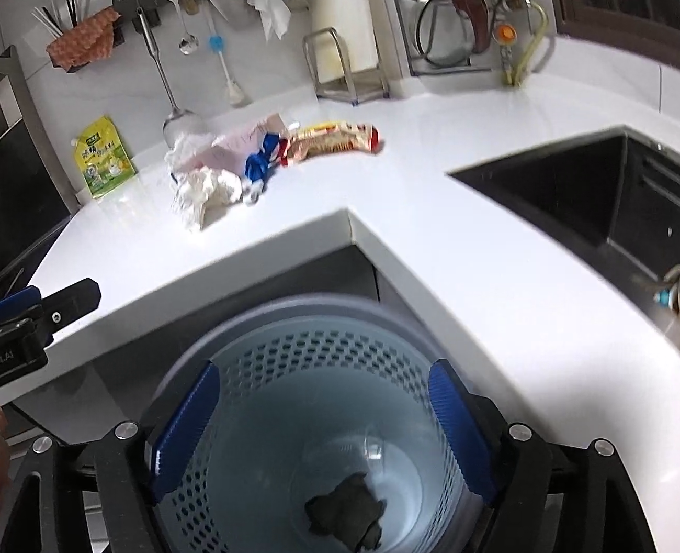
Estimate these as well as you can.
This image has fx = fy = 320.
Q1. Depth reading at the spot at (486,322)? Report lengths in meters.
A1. 0.146 m from the camera.

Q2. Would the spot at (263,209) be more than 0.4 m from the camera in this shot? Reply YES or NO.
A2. NO

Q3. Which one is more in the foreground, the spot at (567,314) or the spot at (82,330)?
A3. It's the spot at (567,314).

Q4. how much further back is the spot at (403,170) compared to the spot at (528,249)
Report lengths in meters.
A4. The spot at (403,170) is farther by 0.112 m.

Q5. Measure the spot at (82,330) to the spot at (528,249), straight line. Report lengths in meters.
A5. ~0.354 m

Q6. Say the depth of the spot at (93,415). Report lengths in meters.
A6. Estimated at 0.280 m.

